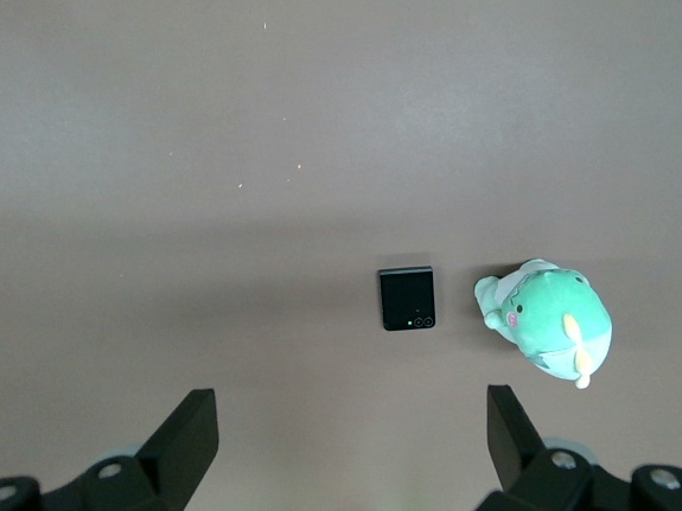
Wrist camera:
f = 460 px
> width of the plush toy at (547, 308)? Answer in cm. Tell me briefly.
The width across the plush toy at (547, 308) works out to 9.9 cm.
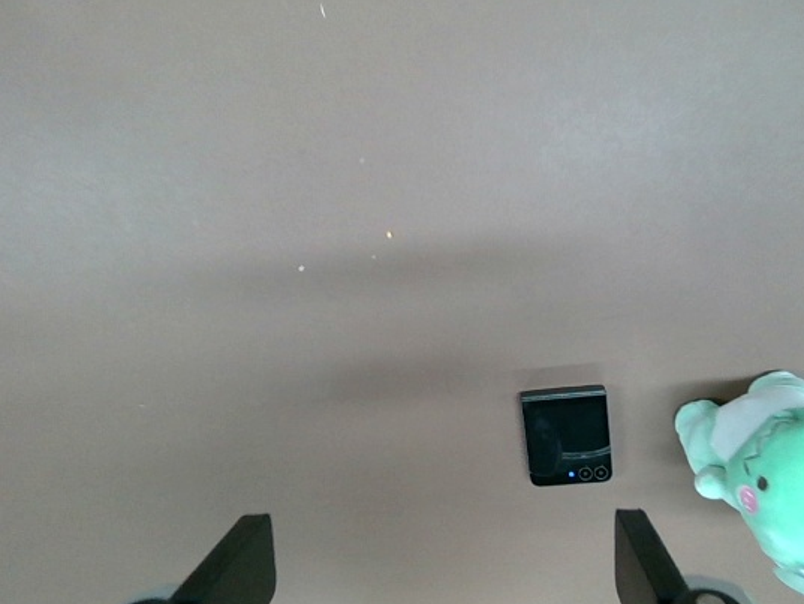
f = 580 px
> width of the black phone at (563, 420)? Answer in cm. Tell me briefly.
The width across the black phone at (563, 420) works out to 6.9 cm.
